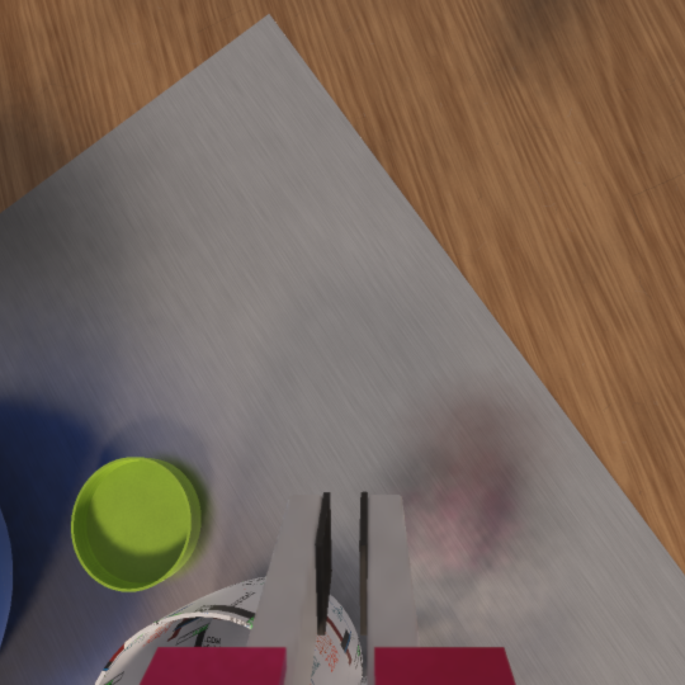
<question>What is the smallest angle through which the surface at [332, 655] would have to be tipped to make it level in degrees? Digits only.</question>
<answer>88</answer>
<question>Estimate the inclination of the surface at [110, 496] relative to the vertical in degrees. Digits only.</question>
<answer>90</answer>
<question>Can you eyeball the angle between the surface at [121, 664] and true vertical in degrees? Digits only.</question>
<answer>0</answer>
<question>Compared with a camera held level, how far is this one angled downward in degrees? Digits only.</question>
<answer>75</answer>
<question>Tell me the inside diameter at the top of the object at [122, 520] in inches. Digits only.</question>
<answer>2.0</answer>
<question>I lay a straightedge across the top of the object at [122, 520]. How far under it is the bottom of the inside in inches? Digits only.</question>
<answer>0.3</answer>
